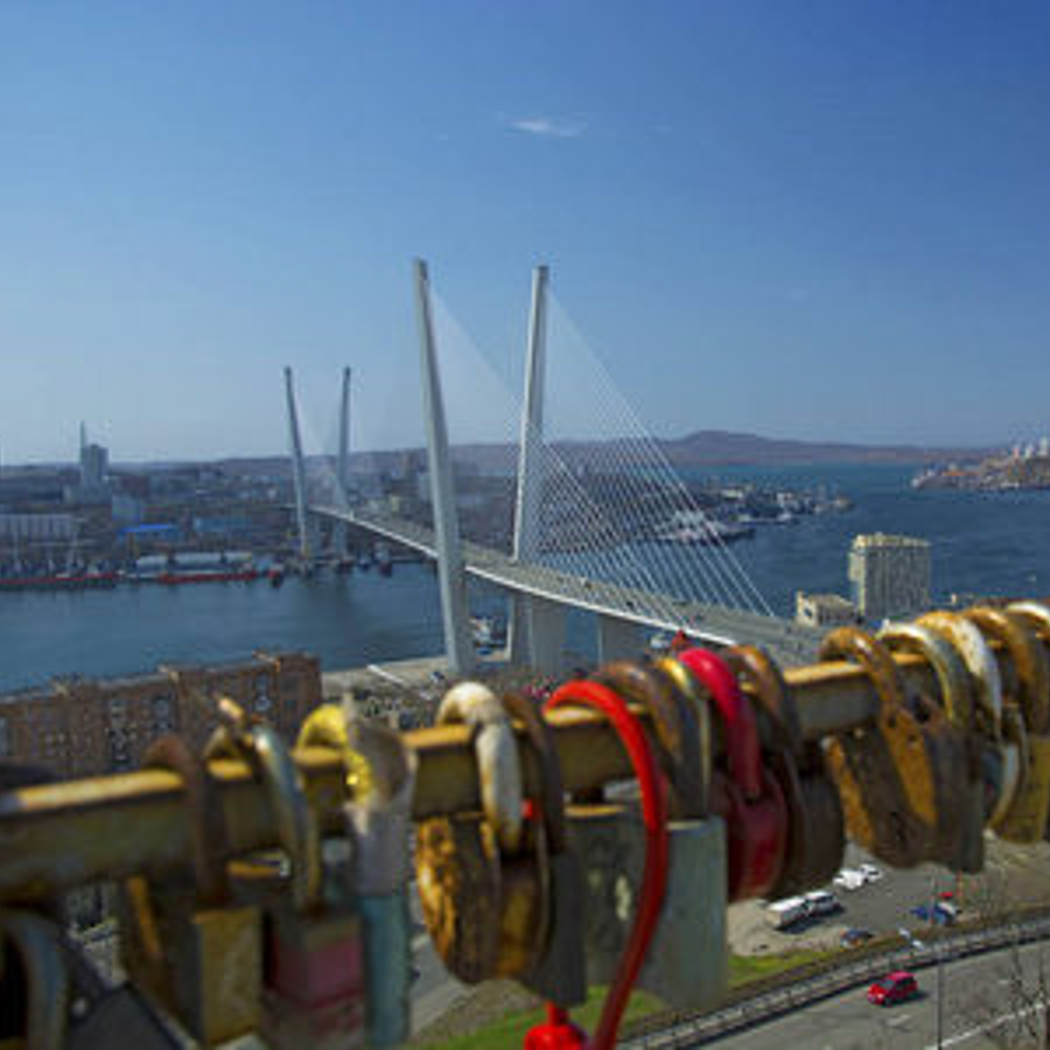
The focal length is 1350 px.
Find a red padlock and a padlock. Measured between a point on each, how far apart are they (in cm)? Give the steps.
Red padlock: at (743, 785), depth ≈ 43.8 cm
Padlock: at (687, 848), depth ≈ 43.1 cm
Offset across the image ≈ 2.6 cm
Depth offset = 43.8 - 43.1 = 0.7 cm
Distance = √(offset across the image² + depth offset²) = √(2.6² + 0.7²) = 2.7 cm
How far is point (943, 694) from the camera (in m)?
0.46
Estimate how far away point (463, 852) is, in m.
0.42
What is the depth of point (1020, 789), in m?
0.46
